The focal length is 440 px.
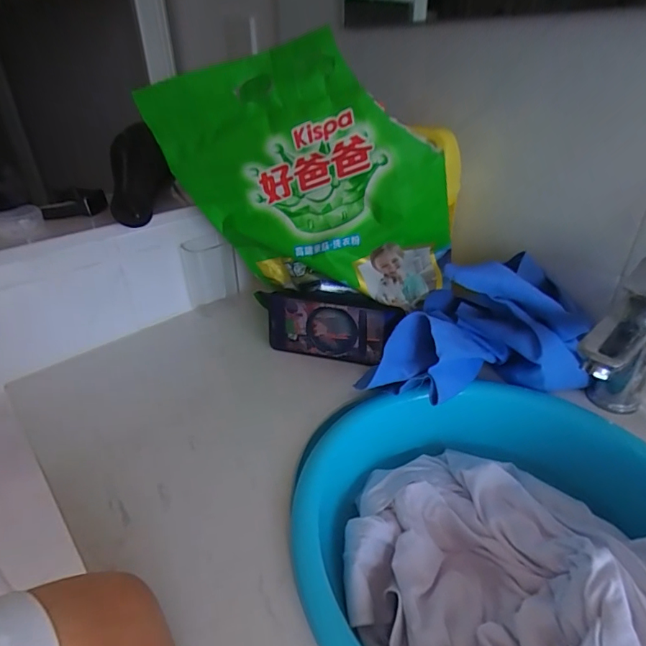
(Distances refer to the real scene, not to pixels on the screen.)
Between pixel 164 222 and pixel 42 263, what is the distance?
0.15m

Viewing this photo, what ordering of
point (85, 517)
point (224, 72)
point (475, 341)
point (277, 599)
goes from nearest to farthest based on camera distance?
1. point (277, 599)
2. point (85, 517)
3. point (224, 72)
4. point (475, 341)

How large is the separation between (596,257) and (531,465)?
0.834 ft

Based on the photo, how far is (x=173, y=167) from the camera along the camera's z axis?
1.692ft

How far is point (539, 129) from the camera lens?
54.3cm

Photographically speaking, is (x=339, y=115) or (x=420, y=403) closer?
(x=339, y=115)

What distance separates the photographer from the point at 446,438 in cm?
49.7

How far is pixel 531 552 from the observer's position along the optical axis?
36.5 cm

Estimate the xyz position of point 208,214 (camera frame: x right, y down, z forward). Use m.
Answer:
(-0.143, -0.135, 0.552)

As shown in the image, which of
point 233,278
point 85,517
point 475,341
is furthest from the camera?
point 233,278

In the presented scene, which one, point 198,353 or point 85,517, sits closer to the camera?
point 85,517

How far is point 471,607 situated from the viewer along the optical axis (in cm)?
35.0

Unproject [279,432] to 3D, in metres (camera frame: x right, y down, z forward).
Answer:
(-0.045, 0.112, 0.452)

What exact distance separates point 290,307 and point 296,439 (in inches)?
6.41

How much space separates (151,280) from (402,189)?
35.6cm

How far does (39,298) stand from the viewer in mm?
512

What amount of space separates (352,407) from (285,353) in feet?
0.42

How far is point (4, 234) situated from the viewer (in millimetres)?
516

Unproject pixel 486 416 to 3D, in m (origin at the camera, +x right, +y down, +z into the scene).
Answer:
(0.180, 0.103, 0.486)

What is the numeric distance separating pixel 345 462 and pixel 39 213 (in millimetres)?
460

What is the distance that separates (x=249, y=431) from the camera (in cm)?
45.8

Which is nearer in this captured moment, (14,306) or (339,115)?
(339,115)

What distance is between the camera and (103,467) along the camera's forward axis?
0.42 m
